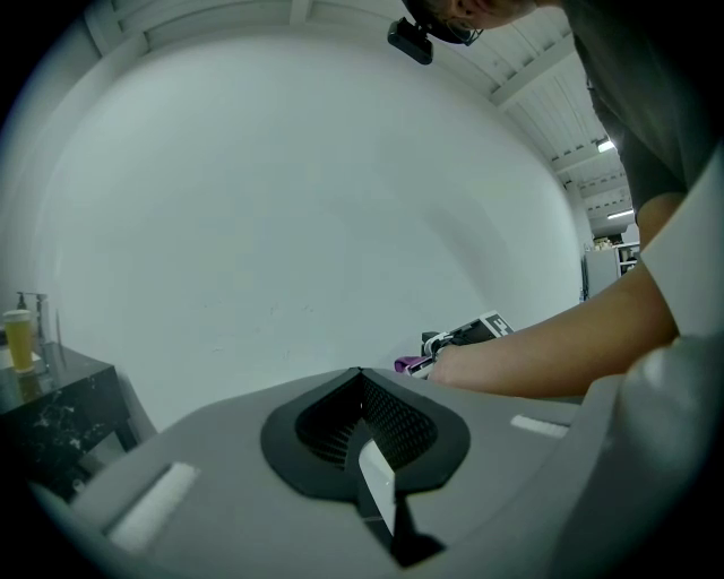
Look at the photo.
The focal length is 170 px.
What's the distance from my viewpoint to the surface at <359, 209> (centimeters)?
roughly 39.3 cm

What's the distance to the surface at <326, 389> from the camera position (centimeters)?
roughly 8.0 cm

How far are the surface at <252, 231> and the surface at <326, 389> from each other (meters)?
roughly 0.369 m

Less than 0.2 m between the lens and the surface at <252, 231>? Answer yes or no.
no

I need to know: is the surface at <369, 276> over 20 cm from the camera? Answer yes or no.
yes

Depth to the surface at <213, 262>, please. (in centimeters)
roughly 29.3 cm

